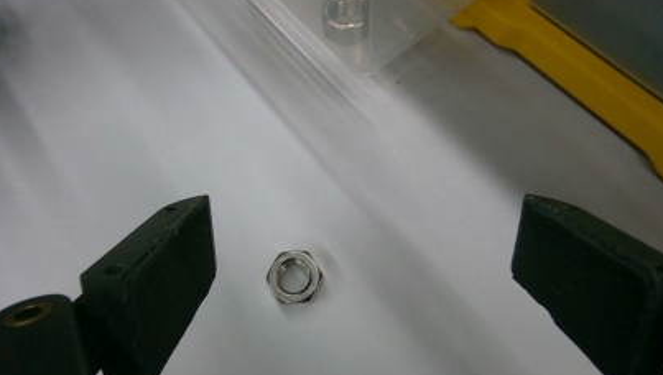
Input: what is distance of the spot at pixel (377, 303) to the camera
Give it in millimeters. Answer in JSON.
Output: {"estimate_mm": 152}
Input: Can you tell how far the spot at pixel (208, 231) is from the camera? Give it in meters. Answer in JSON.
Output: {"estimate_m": 0.092}
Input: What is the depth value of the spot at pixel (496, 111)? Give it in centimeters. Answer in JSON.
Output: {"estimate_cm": 18.1}
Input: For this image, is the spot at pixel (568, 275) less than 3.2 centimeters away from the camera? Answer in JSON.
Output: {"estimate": false}
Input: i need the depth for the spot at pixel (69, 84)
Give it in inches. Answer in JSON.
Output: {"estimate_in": 7.9}
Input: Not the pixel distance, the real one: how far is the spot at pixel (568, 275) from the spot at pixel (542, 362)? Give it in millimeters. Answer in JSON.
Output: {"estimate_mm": 88}
